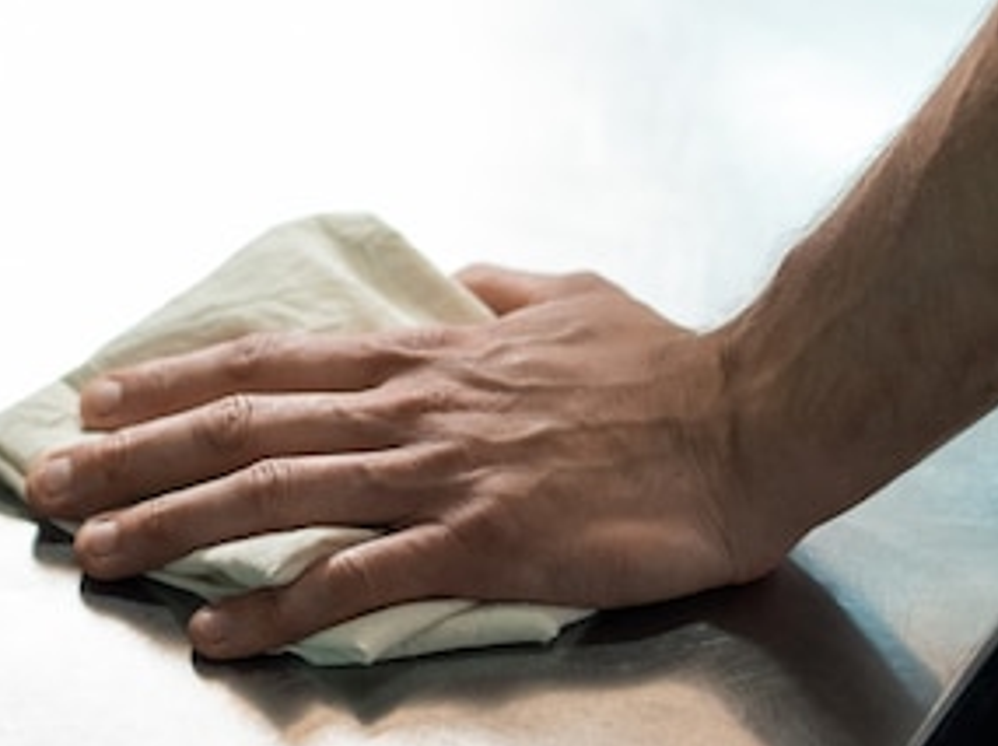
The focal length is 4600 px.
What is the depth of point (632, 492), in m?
1.16
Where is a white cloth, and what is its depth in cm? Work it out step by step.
Pixel: (285, 299)
Endpoints: (180, 299), (481, 642)
Apparent span = sqrt((481 - 180)^2 + (642 - 299)^2) = 456 px
True span: about 12.1 cm
Depth = focal length * true span / apparent span = 4600 * 12.1 / 456 = 122.1 cm
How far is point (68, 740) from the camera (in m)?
1.10
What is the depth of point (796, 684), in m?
1.13
